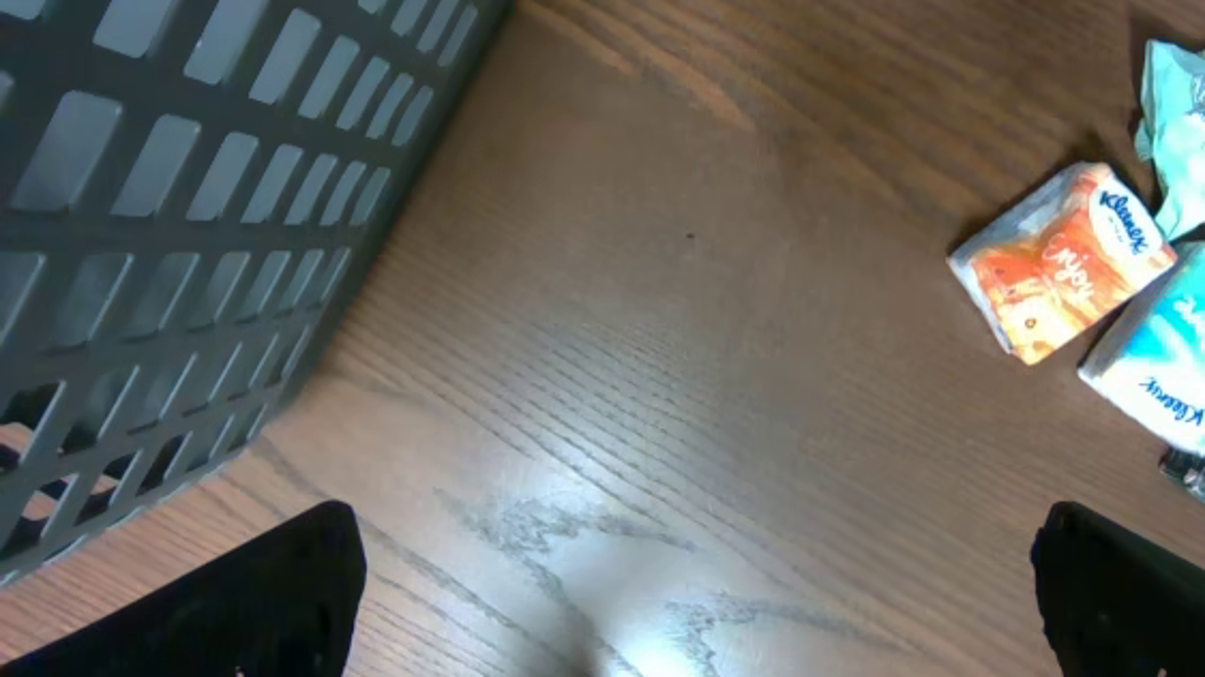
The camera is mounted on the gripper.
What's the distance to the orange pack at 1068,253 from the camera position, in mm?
around 274 millimeters
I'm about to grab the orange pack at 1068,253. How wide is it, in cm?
around 7.4 centimeters
